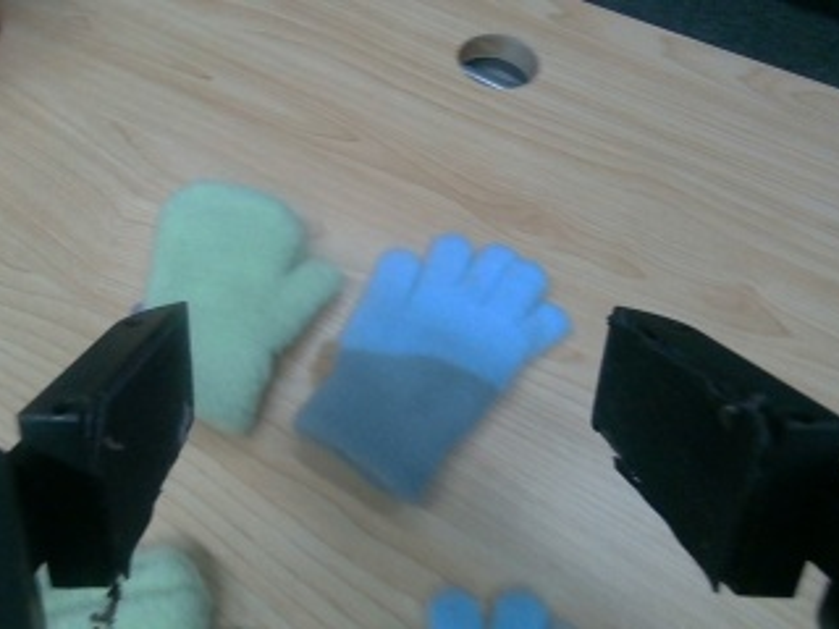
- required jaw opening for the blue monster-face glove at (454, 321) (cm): 7.1
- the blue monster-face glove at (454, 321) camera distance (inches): 9.9
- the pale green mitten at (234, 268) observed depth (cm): 24.8
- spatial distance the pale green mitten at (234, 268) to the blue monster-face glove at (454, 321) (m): 0.099
